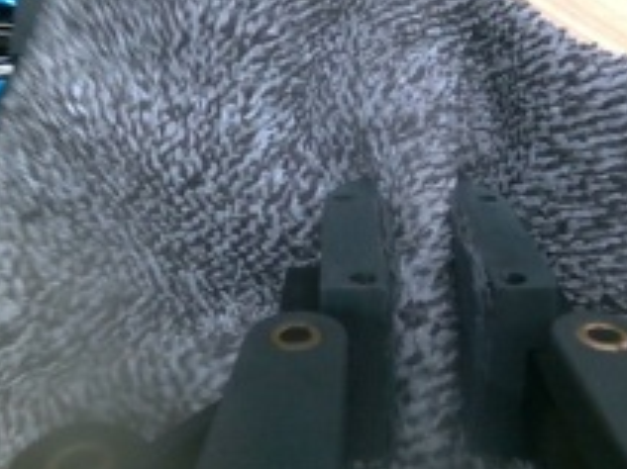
In terms of distance to the camera, between pixel (372, 1) and pixel (369, 393) the larger belongs to pixel (372, 1).
Measured from the camera, the cloth at pixel (215, 108) is 12 cm away.
Measured from the camera, pixel (479, 111) is 12 cm away.
